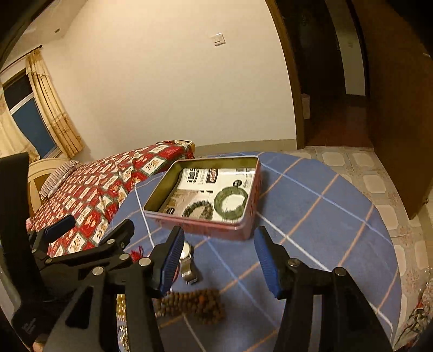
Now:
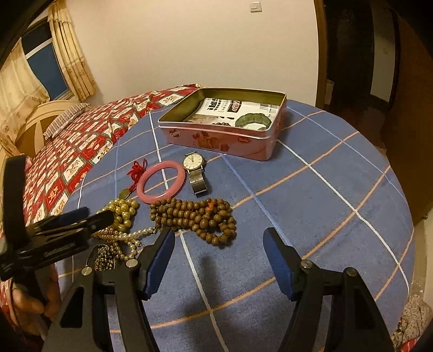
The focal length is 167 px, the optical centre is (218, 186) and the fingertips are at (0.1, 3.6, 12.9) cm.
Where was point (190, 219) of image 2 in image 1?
[188, 308]
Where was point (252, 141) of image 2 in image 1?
[230, 231]
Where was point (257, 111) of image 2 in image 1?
[234, 179]
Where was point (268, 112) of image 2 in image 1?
[245, 177]
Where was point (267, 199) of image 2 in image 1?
[249, 282]
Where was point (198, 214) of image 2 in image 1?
[193, 303]
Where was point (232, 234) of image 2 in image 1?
[223, 316]
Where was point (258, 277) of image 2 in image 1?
[248, 342]
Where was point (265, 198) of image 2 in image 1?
[247, 281]
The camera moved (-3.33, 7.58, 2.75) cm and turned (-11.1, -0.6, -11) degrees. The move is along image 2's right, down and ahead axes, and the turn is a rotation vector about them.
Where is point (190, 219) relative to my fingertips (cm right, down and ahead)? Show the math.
In image 1: (188, 308)
Lens distortion: too large to triangulate
Depth ≈ 16.6 cm
Right of the camera = (x − centre x) × depth ÷ focal length = (190 − 218) × 16.6 ÷ 167 = -2.8 cm
Down from the camera = (y − centre y) × depth ÷ focal length = (219 − 186) × 16.6 ÷ 167 = 3.3 cm
Offset = (right, down, depth) − fingertips = (-2.8, 3.3, 16.6) − (0.1, 3.6, 12.9) = (-2.9, -0.3, 3.7) cm
Between the fingers? no
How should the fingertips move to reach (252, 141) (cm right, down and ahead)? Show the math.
In image 1: (230, 231)
Lens distortion: small
With the camera's turn undone = (230, 231) rotated by (11.1, 0.6, 11) degrees = (226, 199)
Parallax in y = 199 − 141 = 58 px
Pixels from centre = 199 − 186 = 13 px
Depth = (focal length × move down − pixels from centre × move ahead) ÷ parallax = (167 × 7.58 − 13 × 2.75) ÷ 58 = (1265.86 − 35.75) ÷ 58 = 1230.11 ÷ 58 = 21.2 cm
Right of the camera ≈ 4.6 cm
Down from the camera ≈ -6.0 cm
Offset = (right, down, depth) − fingertips = (4.6, -6.0, 21.2) − (0.1, 3.6, 12.9) = (4.5, -9.6, 8.3) cm
Between the fingers? no
